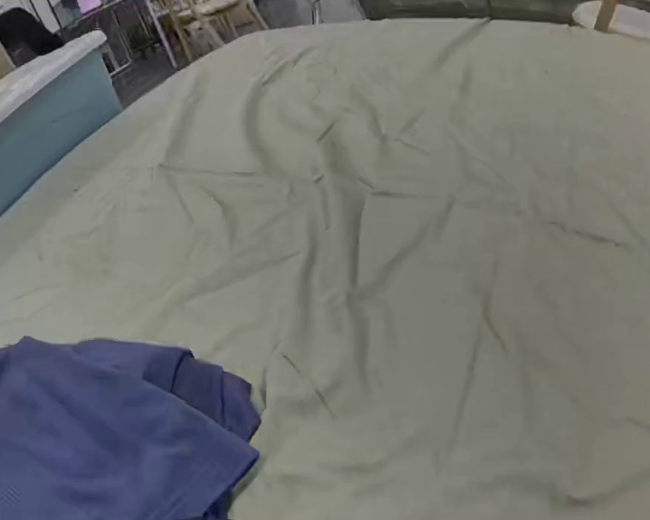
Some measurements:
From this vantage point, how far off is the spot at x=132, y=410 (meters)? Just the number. 0.195
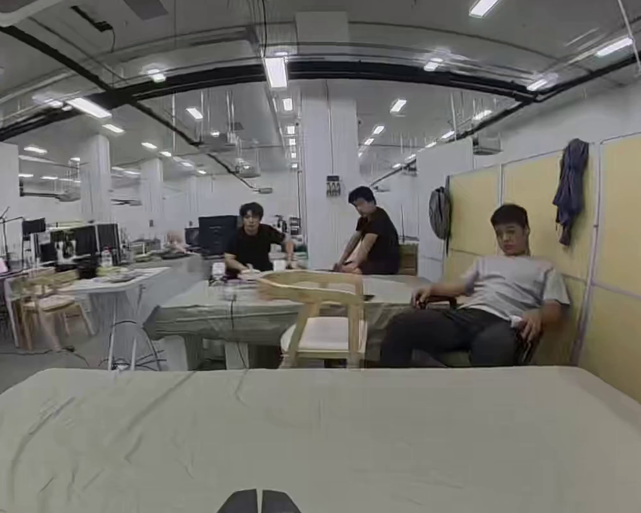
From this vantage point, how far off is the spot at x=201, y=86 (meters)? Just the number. 5.906
